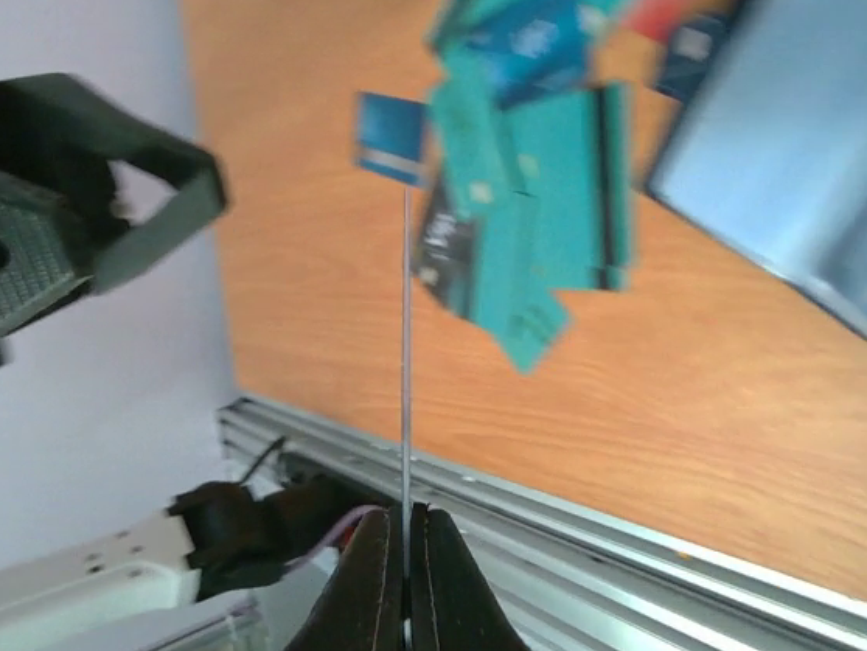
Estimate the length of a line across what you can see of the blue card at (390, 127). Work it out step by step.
True size ≈ 5.2 cm
Opposite edges: (388, 176), (392, 98)
Size in the image = sqrt((392 - 388)^2 + (176 - 98)^2) = 78 px
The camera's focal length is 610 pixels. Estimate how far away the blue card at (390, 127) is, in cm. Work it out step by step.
Distance from the camera = focal length * true size / size in the image = 610 * 5.2 / 78 = 40.7 cm
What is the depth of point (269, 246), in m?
0.615
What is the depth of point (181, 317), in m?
0.799
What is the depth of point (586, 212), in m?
0.302
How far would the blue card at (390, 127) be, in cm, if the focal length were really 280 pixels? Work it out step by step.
Distance from the camera = focal length * true size / size in the image = 280 * 5.2 / 78 = 18.7 cm
